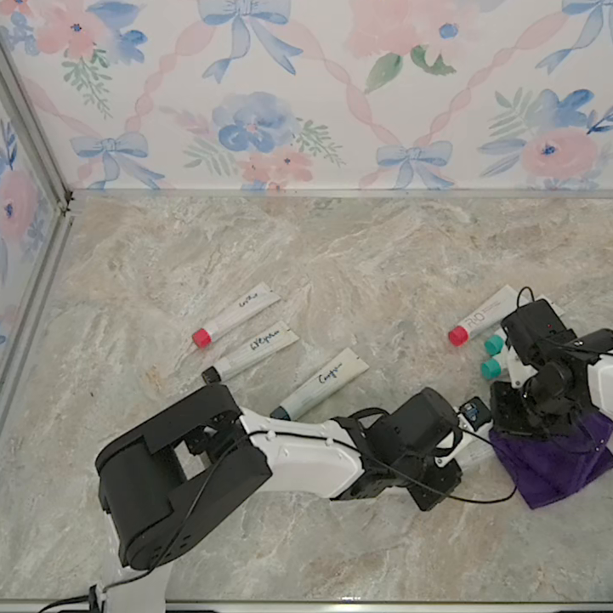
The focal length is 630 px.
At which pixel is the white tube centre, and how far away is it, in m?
(347, 367), 0.989 m
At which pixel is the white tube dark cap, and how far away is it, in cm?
(269, 342), 101.3 cm
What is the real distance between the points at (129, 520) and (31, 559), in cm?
43.5
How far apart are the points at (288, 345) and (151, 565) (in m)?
0.53
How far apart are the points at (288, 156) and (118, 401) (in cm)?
53.5
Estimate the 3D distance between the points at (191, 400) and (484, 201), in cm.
85.2
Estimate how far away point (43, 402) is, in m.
0.96
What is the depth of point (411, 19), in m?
0.99
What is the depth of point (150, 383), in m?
0.98
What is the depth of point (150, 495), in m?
0.49
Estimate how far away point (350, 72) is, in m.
1.06
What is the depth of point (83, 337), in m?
1.03
